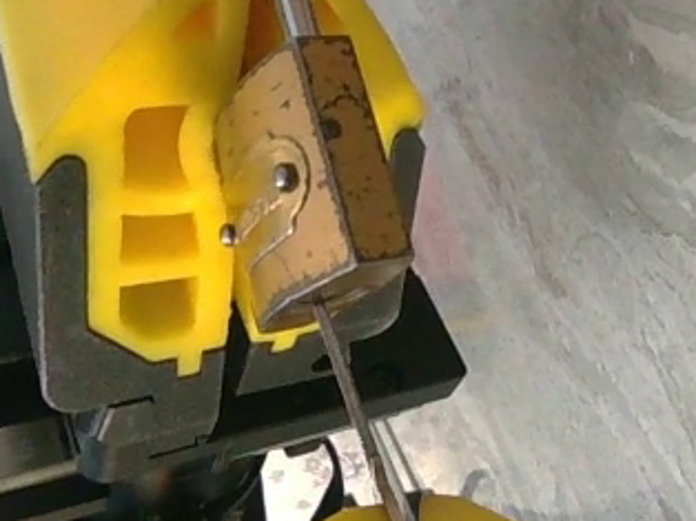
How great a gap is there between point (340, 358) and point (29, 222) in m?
0.04

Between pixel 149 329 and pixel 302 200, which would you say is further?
pixel 149 329

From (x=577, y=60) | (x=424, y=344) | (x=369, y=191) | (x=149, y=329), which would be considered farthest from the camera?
(x=577, y=60)

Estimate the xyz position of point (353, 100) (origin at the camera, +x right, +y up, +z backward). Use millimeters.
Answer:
(1, 16, -84)

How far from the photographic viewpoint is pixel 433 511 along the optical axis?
9.0 cm

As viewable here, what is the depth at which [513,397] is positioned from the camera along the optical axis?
0.28 meters

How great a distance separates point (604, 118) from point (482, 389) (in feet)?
0.52

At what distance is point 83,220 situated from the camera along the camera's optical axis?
0.304ft

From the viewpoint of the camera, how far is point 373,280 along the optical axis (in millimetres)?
86

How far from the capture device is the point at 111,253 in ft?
0.31

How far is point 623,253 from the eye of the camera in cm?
18.2

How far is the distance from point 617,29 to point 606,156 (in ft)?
0.09

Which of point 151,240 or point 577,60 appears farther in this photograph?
point 577,60

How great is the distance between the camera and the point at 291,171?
0.09 m

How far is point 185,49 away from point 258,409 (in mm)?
61

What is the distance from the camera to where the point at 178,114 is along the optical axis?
95 millimetres

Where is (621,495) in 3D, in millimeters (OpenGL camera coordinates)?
(65, -55, -203)

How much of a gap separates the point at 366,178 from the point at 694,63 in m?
0.09

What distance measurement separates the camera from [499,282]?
0.28 m

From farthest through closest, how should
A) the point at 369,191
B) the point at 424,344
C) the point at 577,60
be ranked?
the point at 577,60 → the point at 424,344 → the point at 369,191

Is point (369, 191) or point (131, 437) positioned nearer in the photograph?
point (369, 191)

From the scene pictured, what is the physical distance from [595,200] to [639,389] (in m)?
0.04

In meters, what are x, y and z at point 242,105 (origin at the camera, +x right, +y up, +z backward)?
(-0.011, 0.016, -0.091)
